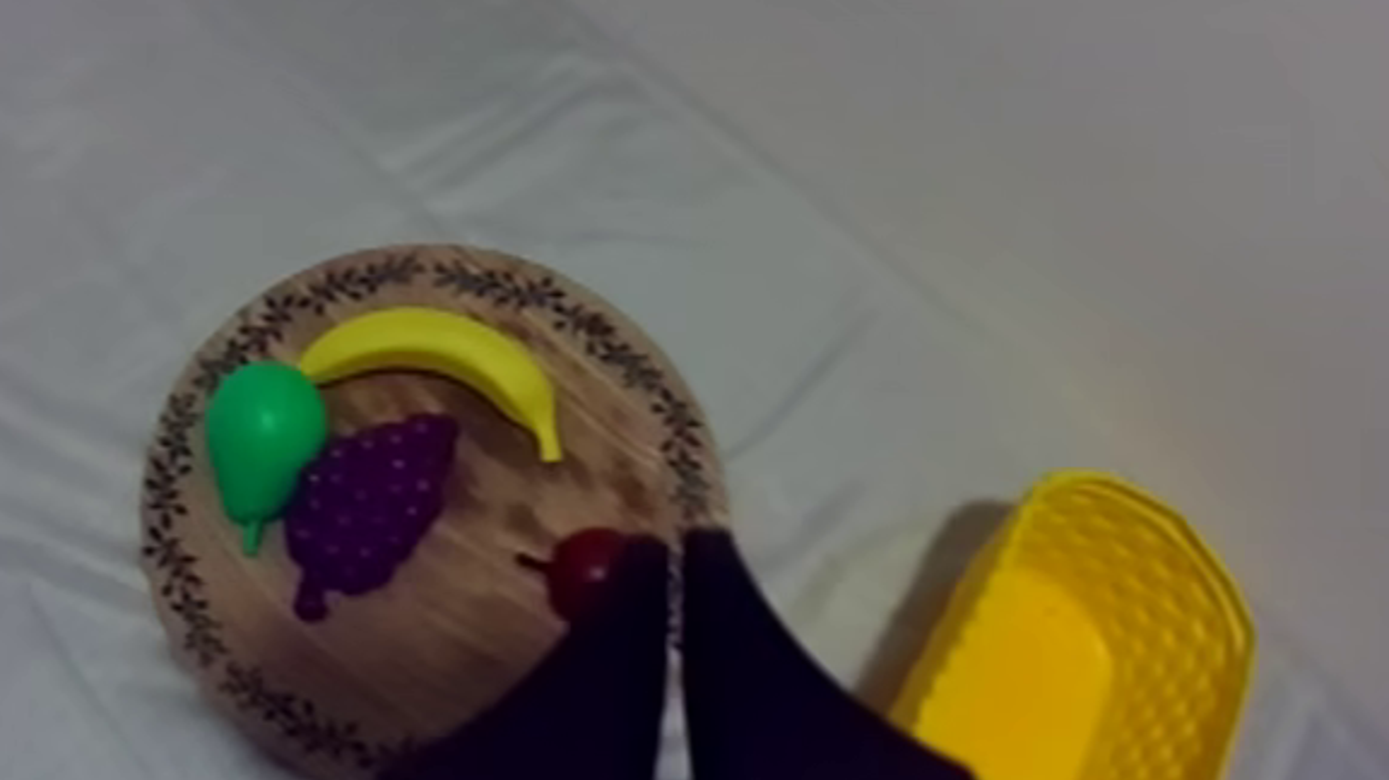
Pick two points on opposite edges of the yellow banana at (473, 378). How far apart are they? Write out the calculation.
Actual size ≈ 12.4 cm
Edges: (333, 330), (554, 406)
Apparent size = √((554 − 333)² + (406 − 330)²) = 234 px
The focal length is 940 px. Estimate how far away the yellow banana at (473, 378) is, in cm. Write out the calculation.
Depth = focal length × actual size ÷ apparent size = 940 × 12.4 ÷ 234 = 49.8 cm
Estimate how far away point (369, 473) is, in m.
0.41
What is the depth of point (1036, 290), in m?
0.58
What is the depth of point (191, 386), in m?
0.44
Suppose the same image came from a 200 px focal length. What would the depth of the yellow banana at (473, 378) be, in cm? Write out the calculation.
Depth = focal length × actual size ÷ apparent size = 200 × 12.4 ÷ 234 = 10.6 cm
